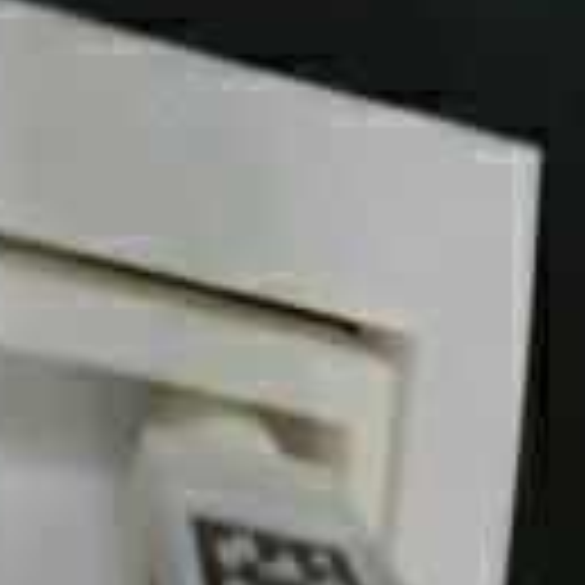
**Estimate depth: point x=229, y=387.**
4.4 inches

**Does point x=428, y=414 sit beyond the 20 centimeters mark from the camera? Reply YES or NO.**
NO

